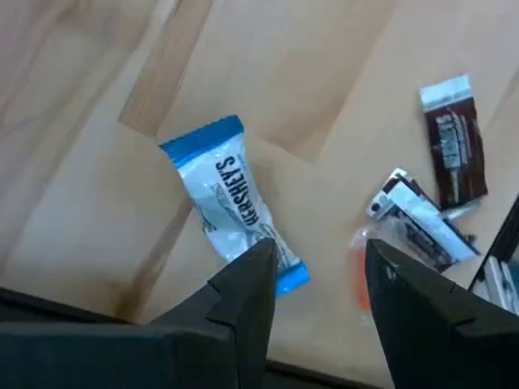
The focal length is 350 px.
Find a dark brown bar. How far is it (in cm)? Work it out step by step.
Pixel: (454, 141)
Opposite edges: (443, 80), (467, 208)
Span in the image = √((467 - 443)² + (208 - 80)²) = 130 px
Physical span ≈ 7.5 cm
Depth = focal length × physical span / span in the image = 350 × 7.5 / 130 = 20.2 cm
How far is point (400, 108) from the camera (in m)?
0.19
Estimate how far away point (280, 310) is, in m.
0.19
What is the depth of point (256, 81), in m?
0.16
